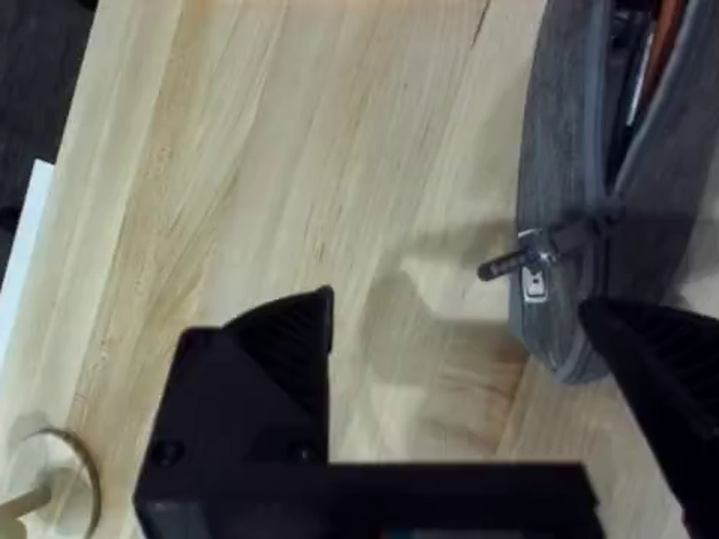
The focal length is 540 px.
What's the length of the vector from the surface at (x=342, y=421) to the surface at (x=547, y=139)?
21.5 centimeters.
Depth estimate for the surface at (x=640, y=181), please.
24.3 centimeters.
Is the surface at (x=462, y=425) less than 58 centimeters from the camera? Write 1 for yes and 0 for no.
1
